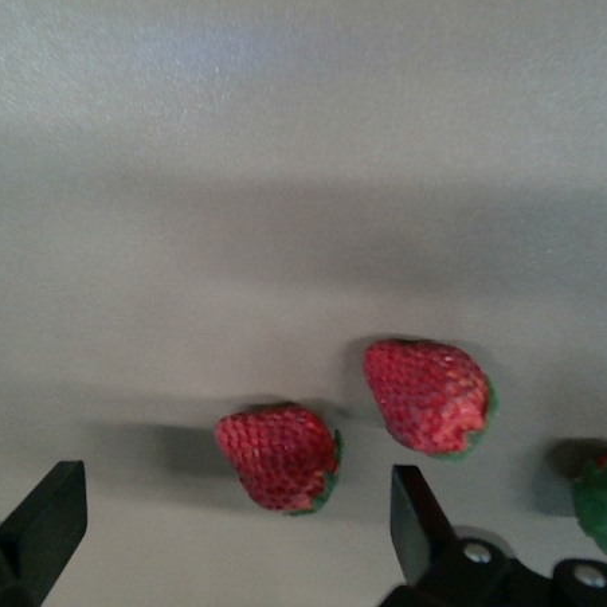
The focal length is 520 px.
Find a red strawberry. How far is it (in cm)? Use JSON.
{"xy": [281, 449], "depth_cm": 14.9}
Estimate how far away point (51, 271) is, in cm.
15.8
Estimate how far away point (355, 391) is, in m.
0.165
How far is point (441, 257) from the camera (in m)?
0.152
